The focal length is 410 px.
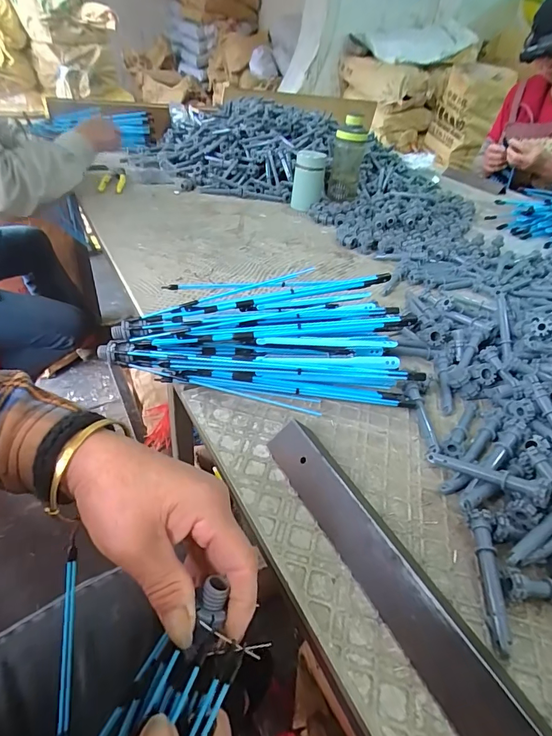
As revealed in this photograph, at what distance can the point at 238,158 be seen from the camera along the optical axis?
988 mm

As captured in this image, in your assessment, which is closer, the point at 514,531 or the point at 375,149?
the point at 514,531

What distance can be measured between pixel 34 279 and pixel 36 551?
742mm

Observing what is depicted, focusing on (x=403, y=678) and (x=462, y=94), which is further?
(x=462, y=94)

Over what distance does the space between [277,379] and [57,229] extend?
1.225 m

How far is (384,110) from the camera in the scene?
8.007ft

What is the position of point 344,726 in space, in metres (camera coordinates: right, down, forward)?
(0.132, 0.689, 0.778)

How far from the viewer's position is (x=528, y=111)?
1259 millimetres

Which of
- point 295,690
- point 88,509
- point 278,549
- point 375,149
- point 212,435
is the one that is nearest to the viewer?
point 88,509

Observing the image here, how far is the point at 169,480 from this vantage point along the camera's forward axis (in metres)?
0.219

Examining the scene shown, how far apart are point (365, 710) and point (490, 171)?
1.518 metres

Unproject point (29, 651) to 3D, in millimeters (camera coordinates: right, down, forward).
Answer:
(-228, 262, 375)

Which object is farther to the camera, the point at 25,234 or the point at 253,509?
the point at 25,234

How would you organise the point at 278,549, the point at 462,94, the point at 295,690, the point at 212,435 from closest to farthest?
the point at 278,549 → the point at 212,435 → the point at 295,690 → the point at 462,94

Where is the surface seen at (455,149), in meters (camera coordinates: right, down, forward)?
(1.086, -1.324, 2.459)

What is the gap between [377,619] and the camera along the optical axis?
26.5cm

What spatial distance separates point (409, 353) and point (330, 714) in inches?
30.04

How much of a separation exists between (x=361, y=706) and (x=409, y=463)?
0.192m

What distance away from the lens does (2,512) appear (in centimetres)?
106.2

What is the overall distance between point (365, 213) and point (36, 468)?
806mm

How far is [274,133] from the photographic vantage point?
1.017 m

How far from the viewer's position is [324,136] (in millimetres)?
1021

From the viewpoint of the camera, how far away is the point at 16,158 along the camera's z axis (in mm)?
720
